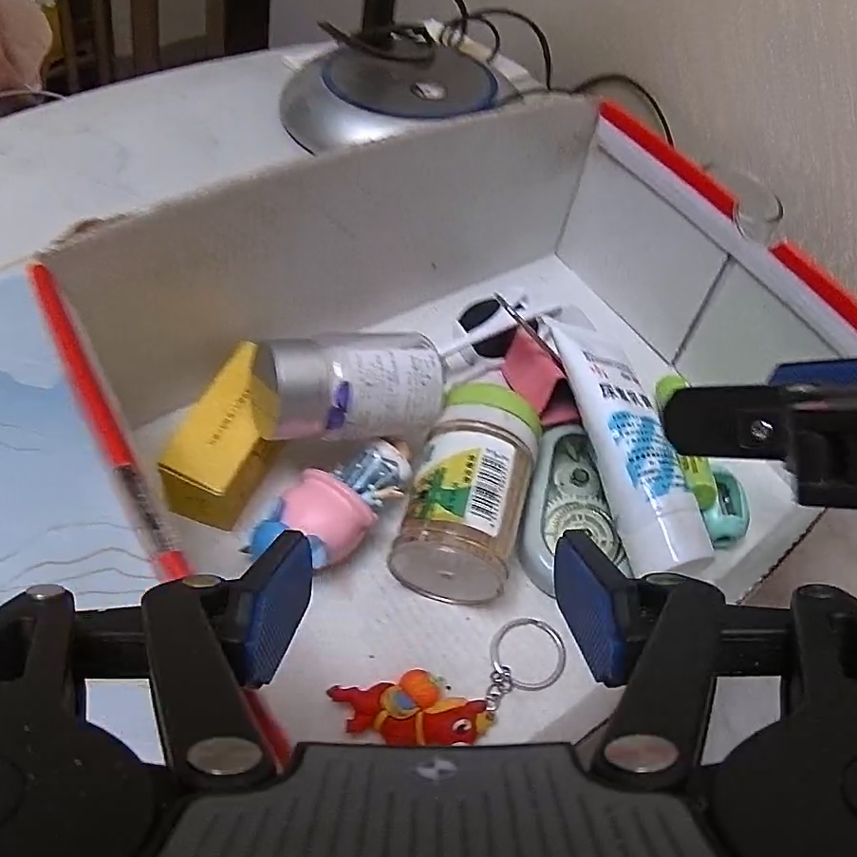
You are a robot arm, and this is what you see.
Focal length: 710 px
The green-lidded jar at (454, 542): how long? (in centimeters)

approx. 8.8 centimeters

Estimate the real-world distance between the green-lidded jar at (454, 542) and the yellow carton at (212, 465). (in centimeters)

approx. 9.7 centimeters

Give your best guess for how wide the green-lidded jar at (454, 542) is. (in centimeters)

approx. 4.2 centimeters

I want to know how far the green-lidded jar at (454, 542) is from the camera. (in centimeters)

approx. 24.8 centimeters

